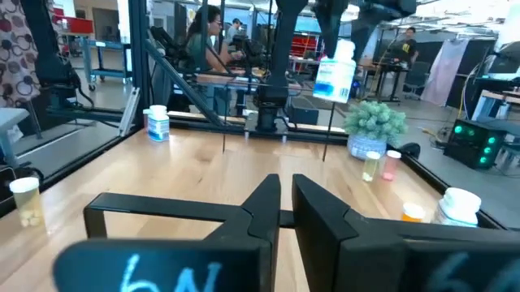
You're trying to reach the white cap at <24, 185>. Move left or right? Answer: left
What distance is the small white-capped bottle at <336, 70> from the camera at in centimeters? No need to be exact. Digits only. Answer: 38
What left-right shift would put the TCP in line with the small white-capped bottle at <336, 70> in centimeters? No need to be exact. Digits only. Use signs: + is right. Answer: 10
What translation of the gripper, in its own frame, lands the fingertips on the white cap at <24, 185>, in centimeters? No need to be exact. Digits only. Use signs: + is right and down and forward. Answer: [-30, 10, 19]
